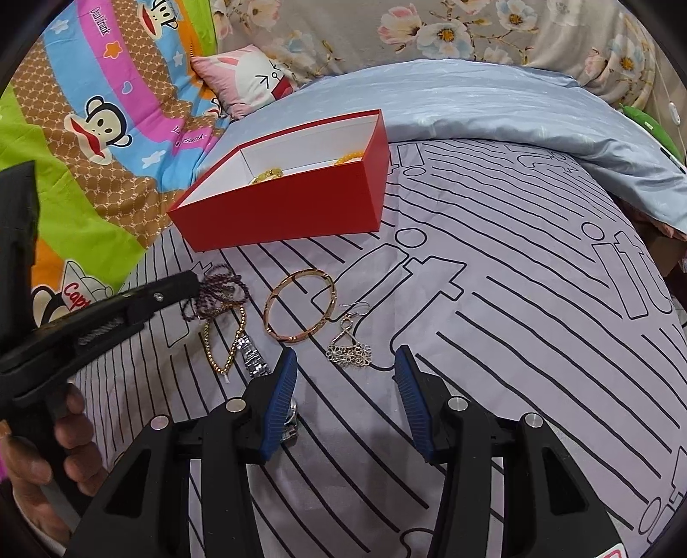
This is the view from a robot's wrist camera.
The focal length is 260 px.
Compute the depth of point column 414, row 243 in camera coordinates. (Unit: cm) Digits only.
20.2

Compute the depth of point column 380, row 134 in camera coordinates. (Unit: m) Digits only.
0.256

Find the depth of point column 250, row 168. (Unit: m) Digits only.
0.382

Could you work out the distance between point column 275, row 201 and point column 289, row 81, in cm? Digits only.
107.4

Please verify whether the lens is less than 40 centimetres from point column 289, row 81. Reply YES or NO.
NO

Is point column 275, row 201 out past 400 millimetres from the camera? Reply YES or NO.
NO

